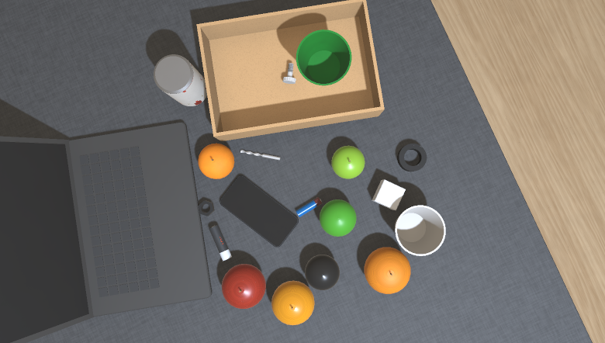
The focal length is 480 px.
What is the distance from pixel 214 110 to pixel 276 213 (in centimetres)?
21.8

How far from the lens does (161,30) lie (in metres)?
0.92

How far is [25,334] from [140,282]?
19.3cm

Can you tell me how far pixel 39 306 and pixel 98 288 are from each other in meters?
0.11

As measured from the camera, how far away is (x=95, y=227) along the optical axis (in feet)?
2.92

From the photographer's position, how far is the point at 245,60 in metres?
0.91

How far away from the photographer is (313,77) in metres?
0.85

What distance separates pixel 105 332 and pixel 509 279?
75.8cm

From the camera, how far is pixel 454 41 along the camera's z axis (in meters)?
1.82

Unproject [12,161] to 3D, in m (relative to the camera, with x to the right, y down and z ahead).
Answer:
(-0.474, -0.016, 0.789)

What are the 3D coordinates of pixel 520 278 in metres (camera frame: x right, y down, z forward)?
(0.405, 0.198, 0.884)

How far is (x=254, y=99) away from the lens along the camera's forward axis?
90.5cm

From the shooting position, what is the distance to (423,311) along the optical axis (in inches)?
34.82

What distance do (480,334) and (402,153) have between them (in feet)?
1.20

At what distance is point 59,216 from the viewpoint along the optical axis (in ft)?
2.80

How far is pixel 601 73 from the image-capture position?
5.931 ft

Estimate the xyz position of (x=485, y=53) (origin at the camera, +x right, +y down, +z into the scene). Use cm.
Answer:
(69.9, -45.0, 181.9)

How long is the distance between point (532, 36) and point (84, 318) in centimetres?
177.1
